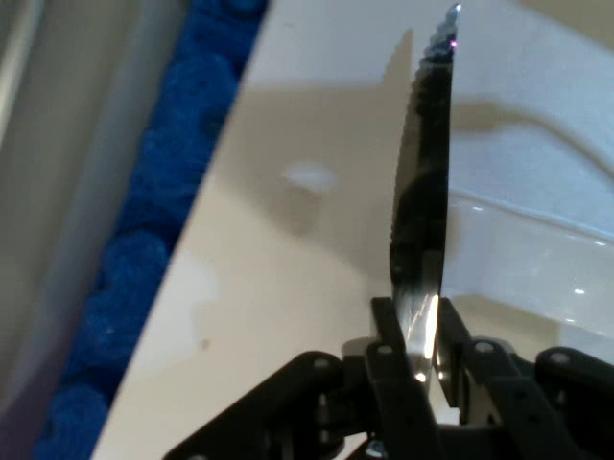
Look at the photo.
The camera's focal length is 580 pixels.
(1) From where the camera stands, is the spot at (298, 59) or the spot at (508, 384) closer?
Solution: The spot at (508, 384).
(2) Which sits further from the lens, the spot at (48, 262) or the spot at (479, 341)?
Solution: The spot at (48, 262).
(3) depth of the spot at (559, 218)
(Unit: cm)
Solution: ~20.2cm.
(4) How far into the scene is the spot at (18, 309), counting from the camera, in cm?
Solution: ~55.2cm.
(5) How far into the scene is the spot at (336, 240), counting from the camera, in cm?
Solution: ~22.1cm.
